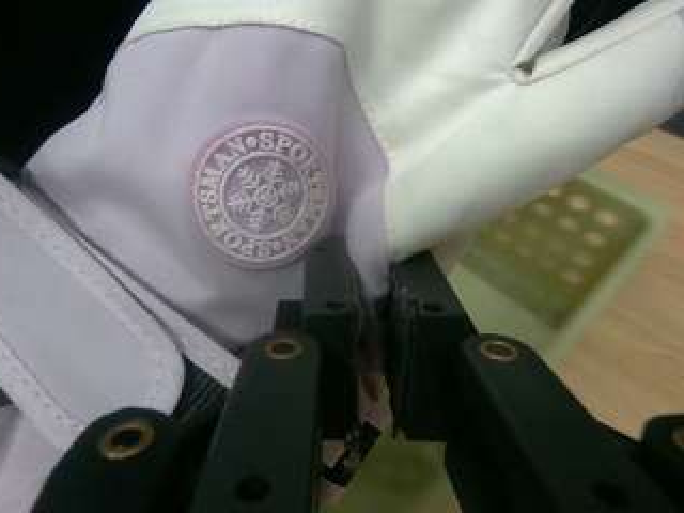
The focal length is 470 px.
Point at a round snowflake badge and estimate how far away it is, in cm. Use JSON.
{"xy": [259, 191], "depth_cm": 9.2}
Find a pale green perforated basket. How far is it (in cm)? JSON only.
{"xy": [552, 259], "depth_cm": 27.0}
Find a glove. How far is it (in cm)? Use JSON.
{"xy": [293, 122], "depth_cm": 8.9}
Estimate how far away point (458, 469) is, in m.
0.077
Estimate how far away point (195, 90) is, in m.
0.088
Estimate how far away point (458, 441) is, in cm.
7.7
